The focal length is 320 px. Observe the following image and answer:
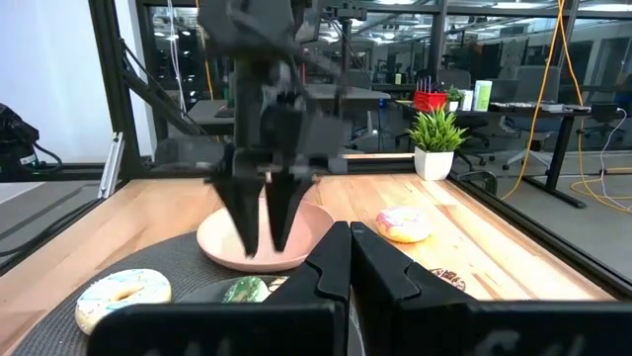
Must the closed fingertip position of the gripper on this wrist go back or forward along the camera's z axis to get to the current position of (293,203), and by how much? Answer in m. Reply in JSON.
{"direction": "forward", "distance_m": 0.200}

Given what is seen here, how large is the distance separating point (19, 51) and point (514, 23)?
14.386ft

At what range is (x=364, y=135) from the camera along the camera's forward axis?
3.429 meters

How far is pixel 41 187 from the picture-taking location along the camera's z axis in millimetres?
716

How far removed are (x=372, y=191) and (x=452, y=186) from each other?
18.6 cm

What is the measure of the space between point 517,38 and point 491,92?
1.381 meters

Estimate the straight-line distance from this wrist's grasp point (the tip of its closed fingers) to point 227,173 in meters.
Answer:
0.171

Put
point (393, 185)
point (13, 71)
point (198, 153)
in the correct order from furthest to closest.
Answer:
point (13, 71), point (393, 185), point (198, 153)

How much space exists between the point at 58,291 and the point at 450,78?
9.471 feet

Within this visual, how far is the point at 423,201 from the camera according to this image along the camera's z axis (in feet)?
2.069

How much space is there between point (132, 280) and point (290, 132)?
9.53 inches

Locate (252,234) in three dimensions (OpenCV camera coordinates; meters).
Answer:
(-0.060, 0.049, 0.285)

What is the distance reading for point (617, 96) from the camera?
3.134 metres

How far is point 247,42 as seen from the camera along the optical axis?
0.217m

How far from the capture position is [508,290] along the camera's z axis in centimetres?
38.3

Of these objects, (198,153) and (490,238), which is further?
(490,238)

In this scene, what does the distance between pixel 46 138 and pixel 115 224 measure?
255.3 cm

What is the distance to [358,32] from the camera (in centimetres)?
338.5

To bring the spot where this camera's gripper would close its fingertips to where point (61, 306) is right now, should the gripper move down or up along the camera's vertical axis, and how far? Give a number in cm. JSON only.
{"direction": "down", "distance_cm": 11.6}

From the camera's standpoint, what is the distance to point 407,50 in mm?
3424

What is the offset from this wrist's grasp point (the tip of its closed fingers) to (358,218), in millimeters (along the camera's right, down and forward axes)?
(59, 49, 452)

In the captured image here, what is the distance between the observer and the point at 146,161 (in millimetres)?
746

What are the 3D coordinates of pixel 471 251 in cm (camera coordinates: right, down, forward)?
(22.0, 10.4, 46.2)

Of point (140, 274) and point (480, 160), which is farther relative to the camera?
point (480, 160)

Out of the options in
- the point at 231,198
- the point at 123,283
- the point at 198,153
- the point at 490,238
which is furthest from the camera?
the point at 490,238

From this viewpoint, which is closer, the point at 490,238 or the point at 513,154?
the point at 490,238

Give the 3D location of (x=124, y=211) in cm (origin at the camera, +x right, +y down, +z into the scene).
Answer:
(-35.1, 5.7, 57.4)
